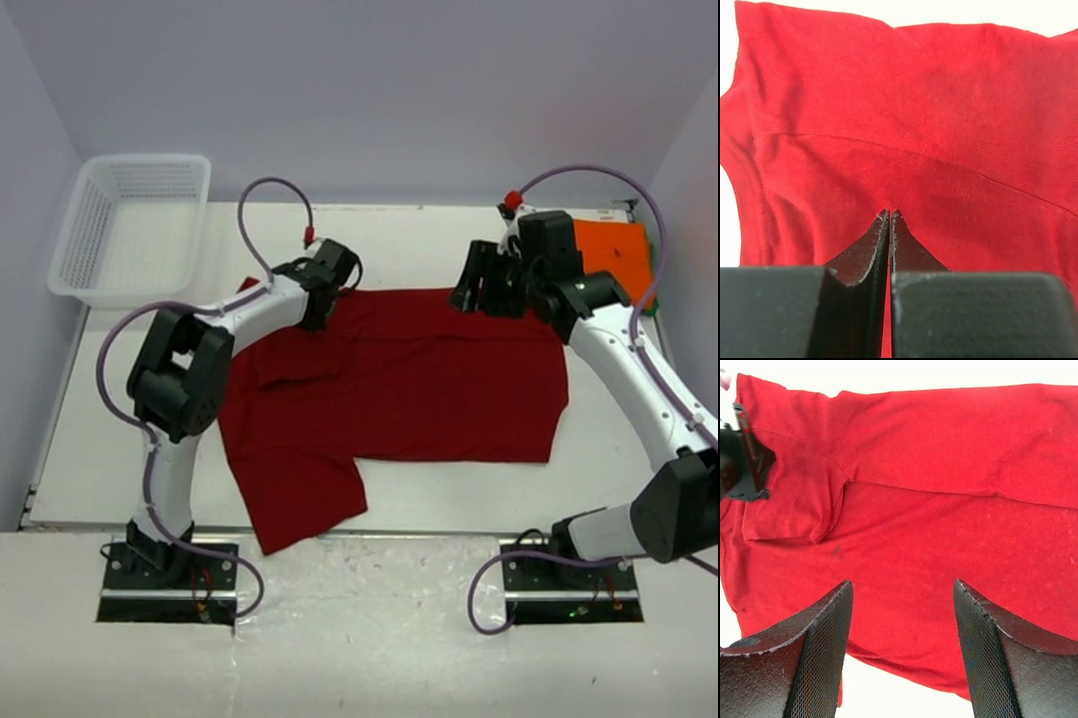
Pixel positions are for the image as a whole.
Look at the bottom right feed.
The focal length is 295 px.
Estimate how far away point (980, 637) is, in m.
0.10
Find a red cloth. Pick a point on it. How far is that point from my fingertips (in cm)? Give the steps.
Where the fingertips would meet: pixel (903, 578), depth ≈ 14.9 cm
Red cloth: pixel (960, 494), depth ≈ 33.4 cm
Forward = object depth - fingertip depth = 33.4 - 14.9 = 18.5 cm
Right of the fingertips ≈ 6.3 cm
Down from the fingertips ≈ -7.4 cm
Distance = sqrt(forward^2 + right^2 + down^2) = sqrt(18.5^2 + 6.3^2 + (-7.4)^2) = 20.9 cm
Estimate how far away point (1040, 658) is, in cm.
5.7
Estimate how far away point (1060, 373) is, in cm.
28.5
